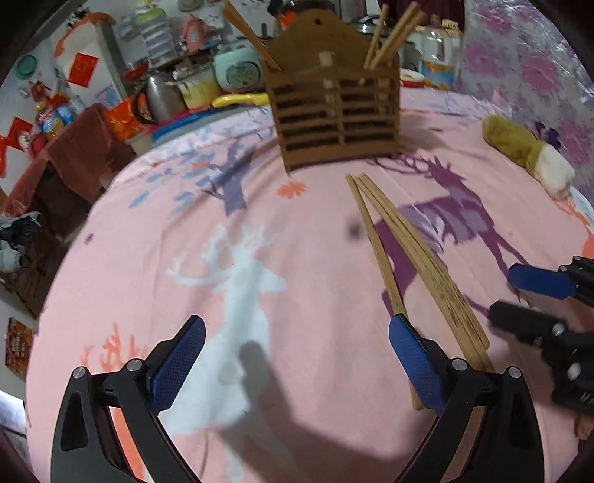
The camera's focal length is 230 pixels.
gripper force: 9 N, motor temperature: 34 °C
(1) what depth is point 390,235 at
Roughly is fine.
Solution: I'd say 169 mm.
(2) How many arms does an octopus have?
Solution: An octopus has eight arms.
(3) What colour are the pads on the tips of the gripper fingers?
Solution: The pads are dark blue.
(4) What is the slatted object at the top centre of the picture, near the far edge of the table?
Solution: It is a wooden holder with chopsticks sticking out of it.
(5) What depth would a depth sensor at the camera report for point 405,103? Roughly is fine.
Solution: 375 mm or so.
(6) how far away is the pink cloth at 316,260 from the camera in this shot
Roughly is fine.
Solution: 164 mm or so.
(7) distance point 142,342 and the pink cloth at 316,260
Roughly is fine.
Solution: Approximately 150 mm.
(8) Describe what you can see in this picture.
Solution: Black gripper fingers reach over a table with a pink deer-patterned cloth, where some wooden sticks lie in front of a slatted wooden holder, with a plush toy to the right and a cluttered room behind.
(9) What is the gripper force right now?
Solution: The gripper force is 9 N.
